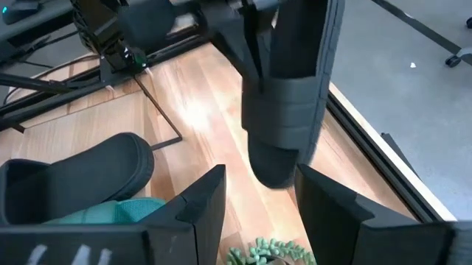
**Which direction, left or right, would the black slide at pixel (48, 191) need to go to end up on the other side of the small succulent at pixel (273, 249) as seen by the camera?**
Right

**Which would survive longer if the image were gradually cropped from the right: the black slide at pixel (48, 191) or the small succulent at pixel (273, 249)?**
The black slide

